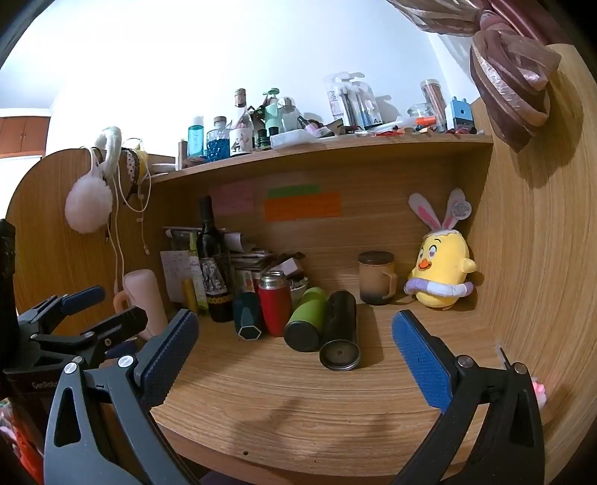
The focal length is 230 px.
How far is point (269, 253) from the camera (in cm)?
61.1
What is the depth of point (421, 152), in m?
0.40
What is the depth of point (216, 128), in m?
0.45
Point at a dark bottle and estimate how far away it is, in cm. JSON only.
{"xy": [214, 258], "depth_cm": 48.8}
